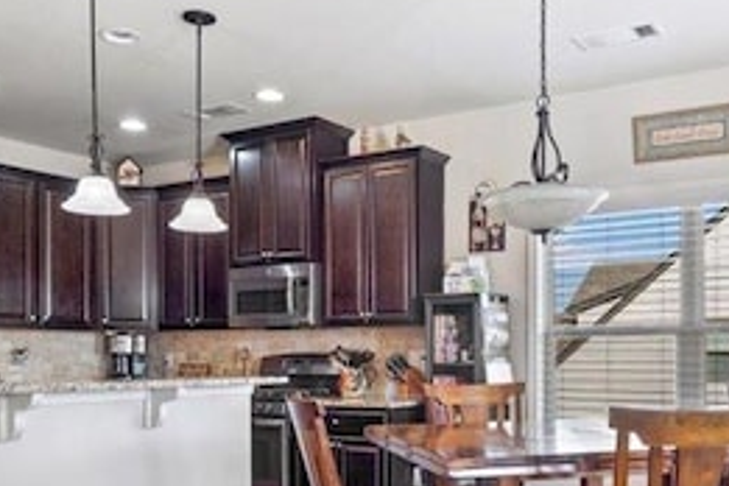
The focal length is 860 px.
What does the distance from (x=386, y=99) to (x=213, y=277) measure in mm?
1970

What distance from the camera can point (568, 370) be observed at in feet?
16.1

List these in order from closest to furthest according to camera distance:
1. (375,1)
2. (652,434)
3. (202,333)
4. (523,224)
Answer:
(652,434), (523,224), (375,1), (202,333)

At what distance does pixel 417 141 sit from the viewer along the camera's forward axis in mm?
5574

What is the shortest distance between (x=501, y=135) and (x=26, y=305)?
333 centimetres

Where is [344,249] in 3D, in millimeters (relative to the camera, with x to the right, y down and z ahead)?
(-109, 58, 5447)

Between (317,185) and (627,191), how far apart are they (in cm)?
195

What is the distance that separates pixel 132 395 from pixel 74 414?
290 mm

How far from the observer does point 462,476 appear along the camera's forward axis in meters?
2.08

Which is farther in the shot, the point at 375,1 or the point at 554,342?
the point at 554,342

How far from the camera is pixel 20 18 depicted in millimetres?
4096

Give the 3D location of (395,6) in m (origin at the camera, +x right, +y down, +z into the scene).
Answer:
(0.15, -1.01, 3.85)

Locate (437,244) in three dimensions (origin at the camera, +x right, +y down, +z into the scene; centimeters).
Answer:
(46, 2, 533)

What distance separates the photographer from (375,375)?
18.5ft

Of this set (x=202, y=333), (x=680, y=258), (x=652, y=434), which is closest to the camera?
(x=652, y=434)

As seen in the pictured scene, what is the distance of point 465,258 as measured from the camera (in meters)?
5.29

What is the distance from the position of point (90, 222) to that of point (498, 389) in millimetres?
3939

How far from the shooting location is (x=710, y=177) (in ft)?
14.8

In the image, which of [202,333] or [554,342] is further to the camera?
[202,333]

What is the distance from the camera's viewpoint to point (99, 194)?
3.48 metres

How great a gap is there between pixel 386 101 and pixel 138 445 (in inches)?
103

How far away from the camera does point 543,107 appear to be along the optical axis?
3.17 meters

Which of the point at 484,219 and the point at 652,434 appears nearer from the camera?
the point at 652,434
